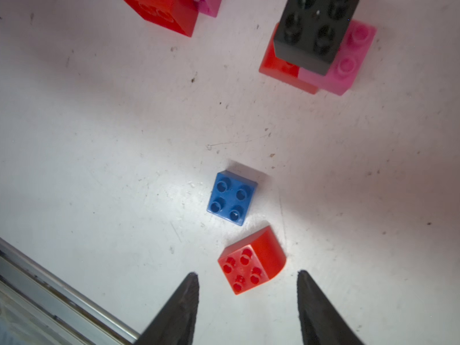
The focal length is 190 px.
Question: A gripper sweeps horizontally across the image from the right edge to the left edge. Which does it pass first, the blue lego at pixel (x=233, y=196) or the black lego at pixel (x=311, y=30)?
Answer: The black lego

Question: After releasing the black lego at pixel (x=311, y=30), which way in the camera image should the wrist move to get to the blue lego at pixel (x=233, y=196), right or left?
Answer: Left

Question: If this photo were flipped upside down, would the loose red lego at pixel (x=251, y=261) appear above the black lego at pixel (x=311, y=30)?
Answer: Yes

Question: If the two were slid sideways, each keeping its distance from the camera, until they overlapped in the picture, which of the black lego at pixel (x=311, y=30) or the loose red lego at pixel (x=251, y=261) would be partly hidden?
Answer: The loose red lego

